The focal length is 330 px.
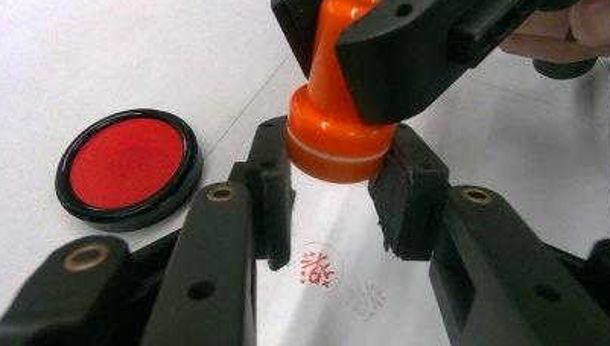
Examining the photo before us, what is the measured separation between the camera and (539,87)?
21.0cm

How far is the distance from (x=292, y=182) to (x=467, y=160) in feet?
0.315

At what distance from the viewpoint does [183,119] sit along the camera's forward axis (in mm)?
198

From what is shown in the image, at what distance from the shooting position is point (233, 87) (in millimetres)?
213

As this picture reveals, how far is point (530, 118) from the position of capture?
0.196 metres

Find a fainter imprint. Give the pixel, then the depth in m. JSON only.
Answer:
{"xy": [365, 299], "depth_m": 0.139}

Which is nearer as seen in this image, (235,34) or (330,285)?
(330,285)

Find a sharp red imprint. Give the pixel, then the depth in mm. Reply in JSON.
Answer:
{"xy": [318, 267], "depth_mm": 147}

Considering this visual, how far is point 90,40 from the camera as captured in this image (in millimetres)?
243

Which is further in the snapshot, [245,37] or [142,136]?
[245,37]

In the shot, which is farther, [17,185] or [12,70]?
[12,70]

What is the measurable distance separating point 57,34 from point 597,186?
36.3cm

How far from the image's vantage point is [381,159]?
0.278 ft

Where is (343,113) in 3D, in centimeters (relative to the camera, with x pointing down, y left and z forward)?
(-1.4, -0.9, 7.7)

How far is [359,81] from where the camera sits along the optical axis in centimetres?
6.4

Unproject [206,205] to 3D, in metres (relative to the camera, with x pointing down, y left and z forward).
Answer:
(0.007, 0.020, 0.067)

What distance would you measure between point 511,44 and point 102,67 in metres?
0.242

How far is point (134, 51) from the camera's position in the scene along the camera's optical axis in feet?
0.771

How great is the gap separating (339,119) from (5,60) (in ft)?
0.897
